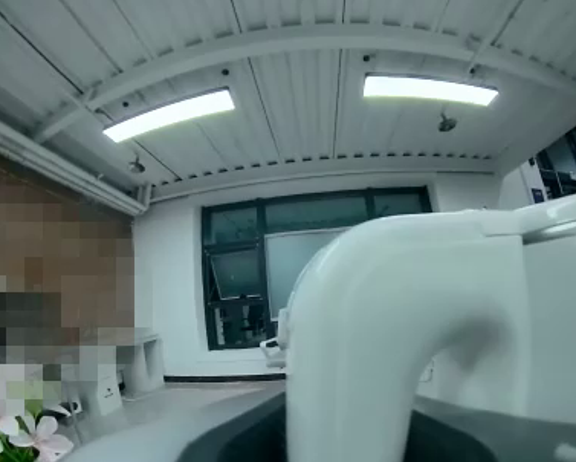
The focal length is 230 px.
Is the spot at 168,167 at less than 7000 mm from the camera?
yep
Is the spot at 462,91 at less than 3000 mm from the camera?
yep
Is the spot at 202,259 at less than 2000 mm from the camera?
nope
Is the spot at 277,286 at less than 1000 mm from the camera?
nope
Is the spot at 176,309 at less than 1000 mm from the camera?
nope
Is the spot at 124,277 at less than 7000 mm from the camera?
yep
